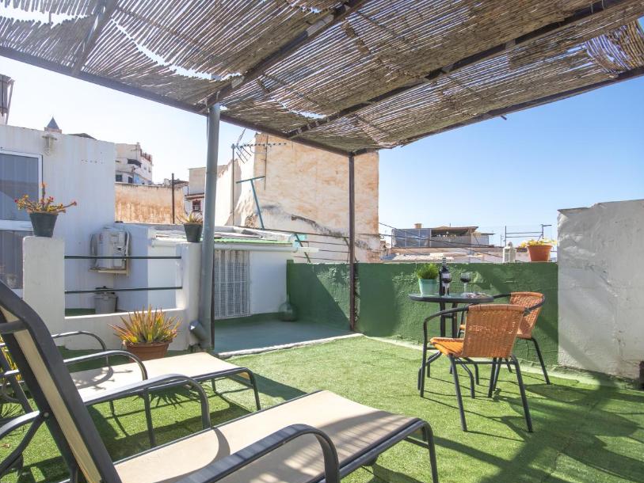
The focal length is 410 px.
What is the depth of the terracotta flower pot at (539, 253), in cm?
497.7
